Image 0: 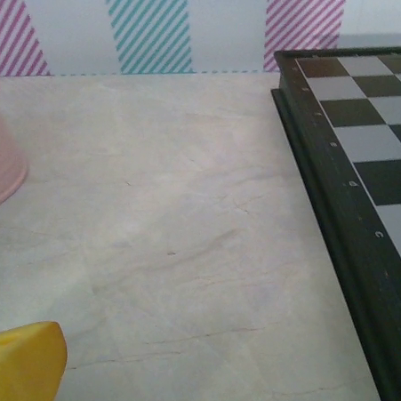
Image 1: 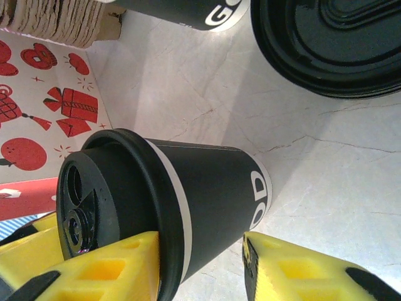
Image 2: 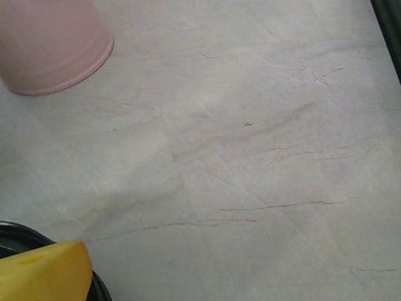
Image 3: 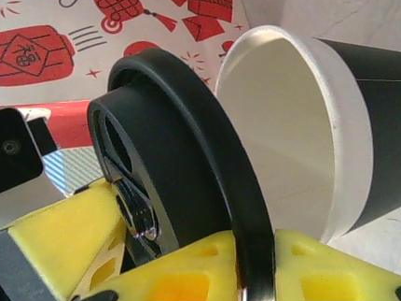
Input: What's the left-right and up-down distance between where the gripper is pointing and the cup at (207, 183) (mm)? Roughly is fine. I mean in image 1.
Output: right by 3 millimetres, up by 12 millimetres
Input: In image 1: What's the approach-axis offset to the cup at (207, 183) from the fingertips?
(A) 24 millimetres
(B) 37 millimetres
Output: A
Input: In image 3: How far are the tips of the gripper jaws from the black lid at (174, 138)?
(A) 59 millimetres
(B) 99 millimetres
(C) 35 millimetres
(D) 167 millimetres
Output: C
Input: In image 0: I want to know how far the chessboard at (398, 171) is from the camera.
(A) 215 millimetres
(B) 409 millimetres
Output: A
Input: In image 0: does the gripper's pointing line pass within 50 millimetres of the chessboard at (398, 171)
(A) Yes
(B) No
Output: B
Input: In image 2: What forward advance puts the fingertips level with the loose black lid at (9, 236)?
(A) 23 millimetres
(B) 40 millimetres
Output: A
